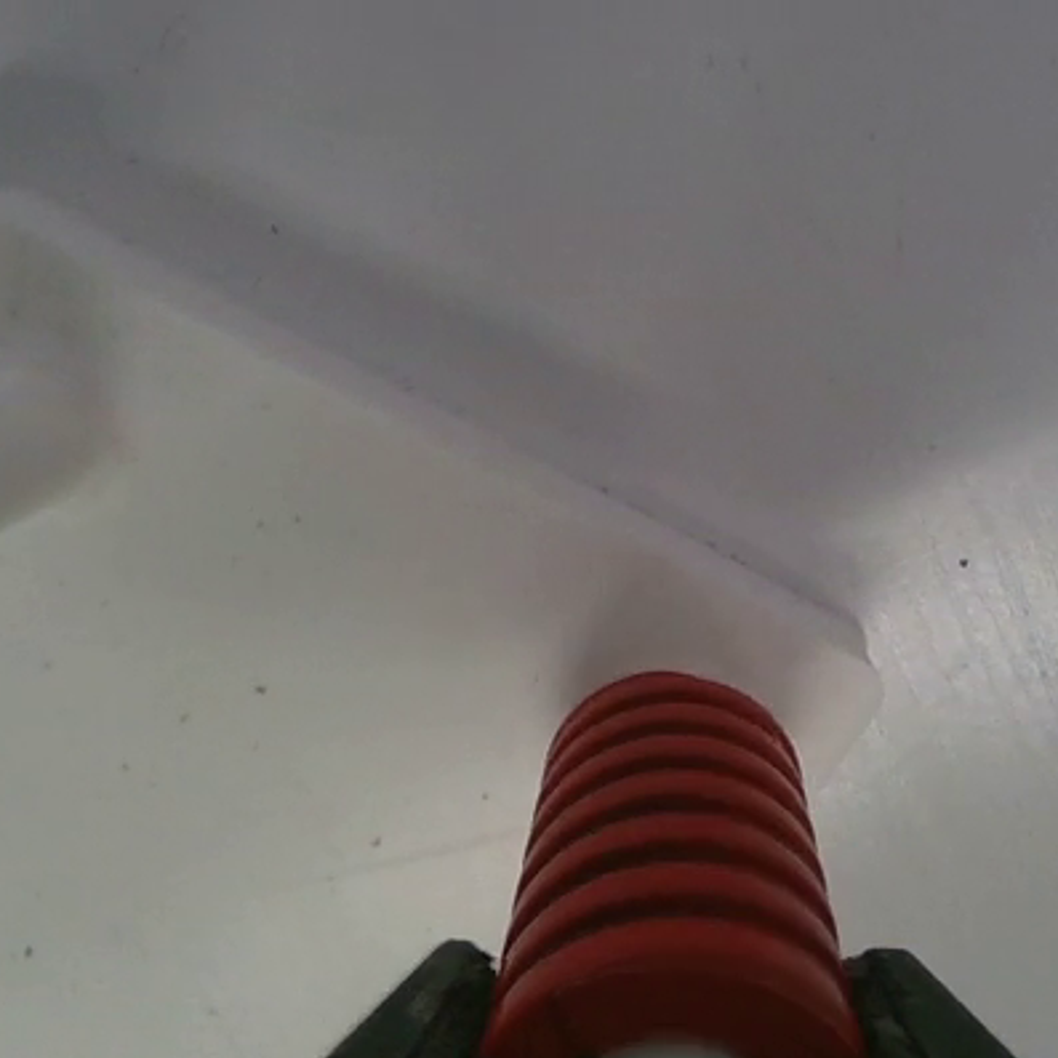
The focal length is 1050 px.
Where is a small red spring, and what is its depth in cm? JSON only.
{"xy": [672, 904], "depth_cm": 8.2}
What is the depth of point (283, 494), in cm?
12.0
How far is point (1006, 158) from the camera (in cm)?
11.4
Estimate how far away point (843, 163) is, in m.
0.11
